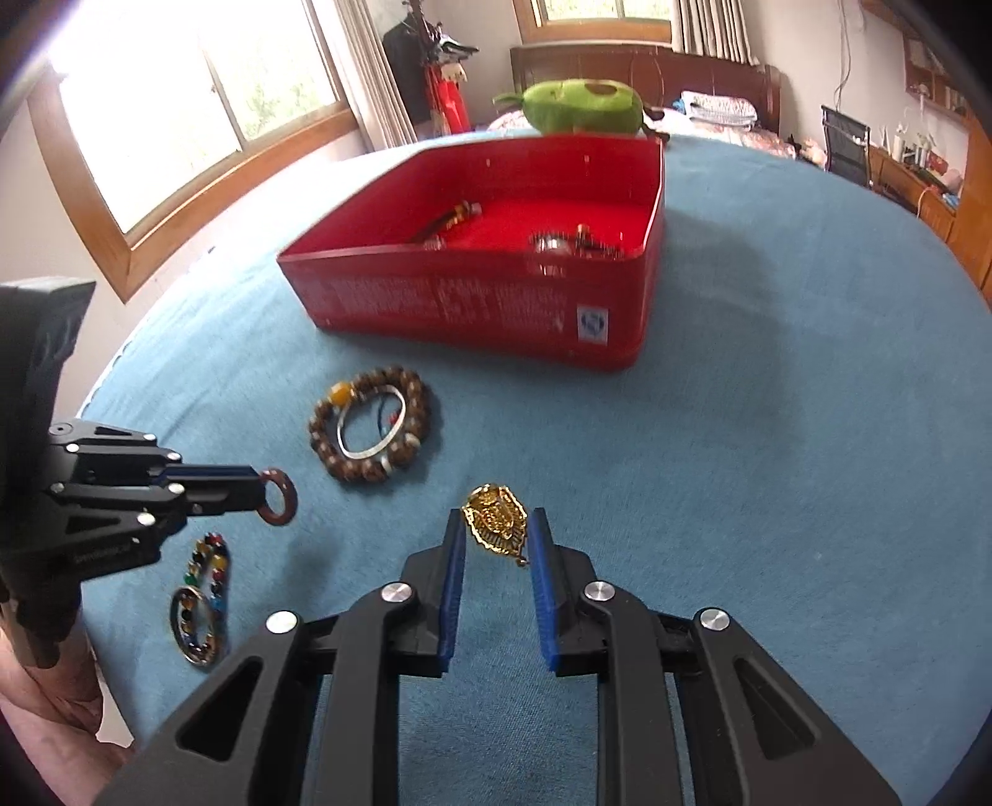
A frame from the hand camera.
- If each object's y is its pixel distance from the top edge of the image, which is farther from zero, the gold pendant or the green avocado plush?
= the gold pendant
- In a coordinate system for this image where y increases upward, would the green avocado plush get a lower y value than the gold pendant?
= no
